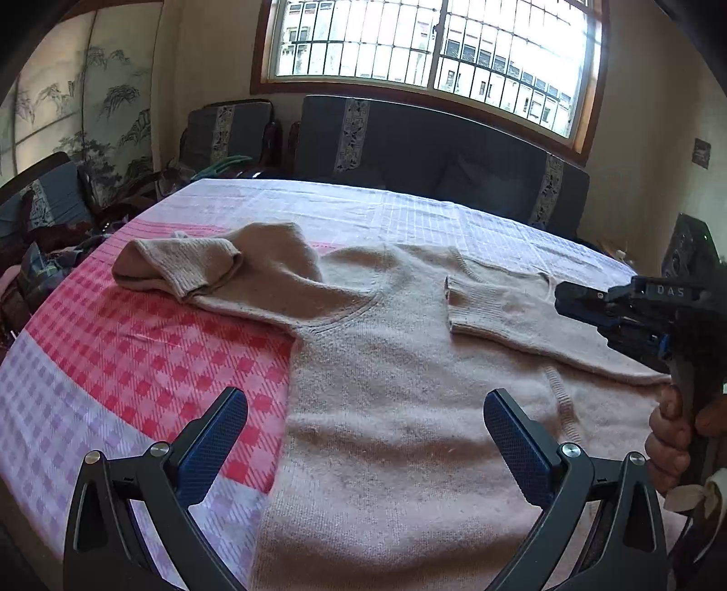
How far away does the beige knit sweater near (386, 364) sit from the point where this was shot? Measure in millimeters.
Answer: 220mm, roughly.
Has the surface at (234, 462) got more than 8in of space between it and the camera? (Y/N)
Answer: N
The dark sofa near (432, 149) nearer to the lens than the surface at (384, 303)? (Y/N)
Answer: N
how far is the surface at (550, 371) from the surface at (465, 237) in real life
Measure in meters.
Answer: Just about 0.306m.
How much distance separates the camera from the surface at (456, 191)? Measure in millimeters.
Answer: 1197mm from the camera.
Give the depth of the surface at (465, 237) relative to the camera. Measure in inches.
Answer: 18.5in.
